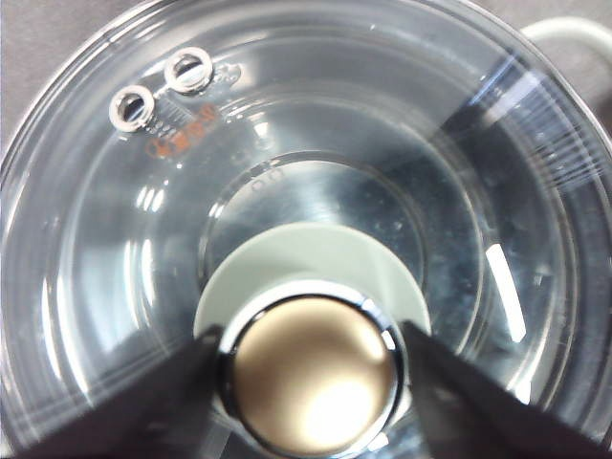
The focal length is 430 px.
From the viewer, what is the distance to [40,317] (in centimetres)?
17.6

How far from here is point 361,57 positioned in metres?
0.17

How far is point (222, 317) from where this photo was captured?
0.12 m

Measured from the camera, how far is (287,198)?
25.4cm

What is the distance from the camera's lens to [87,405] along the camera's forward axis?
7.11 inches

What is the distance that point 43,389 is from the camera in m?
0.17

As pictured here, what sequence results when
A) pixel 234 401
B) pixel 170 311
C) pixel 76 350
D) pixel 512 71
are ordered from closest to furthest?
pixel 234 401, pixel 512 71, pixel 76 350, pixel 170 311

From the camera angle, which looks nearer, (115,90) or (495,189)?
(115,90)

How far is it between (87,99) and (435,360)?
0.14 metres

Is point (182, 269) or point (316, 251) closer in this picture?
point (316, 251)

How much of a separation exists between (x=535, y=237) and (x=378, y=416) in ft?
0.39

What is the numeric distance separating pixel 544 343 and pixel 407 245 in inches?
3.60

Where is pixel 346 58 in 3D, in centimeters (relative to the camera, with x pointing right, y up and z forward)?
(1.1, 6.8, 17.5)

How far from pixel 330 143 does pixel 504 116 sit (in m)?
0.10

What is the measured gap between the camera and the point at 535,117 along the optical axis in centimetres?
16.0

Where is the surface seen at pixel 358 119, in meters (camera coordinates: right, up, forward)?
(0.021, 0.057, 0.225)

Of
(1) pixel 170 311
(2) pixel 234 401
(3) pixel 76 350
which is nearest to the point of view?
(2) pixel 234 401

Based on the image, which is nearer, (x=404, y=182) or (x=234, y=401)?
(x=234, y=401)

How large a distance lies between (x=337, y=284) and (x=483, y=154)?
0.394 feet

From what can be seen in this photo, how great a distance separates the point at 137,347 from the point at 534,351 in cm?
18.4

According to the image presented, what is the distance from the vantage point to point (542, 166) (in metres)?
0.17

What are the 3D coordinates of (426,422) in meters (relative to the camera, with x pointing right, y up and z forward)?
(0.026, -0.047, 0.105)

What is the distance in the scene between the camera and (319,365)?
104 millimetres
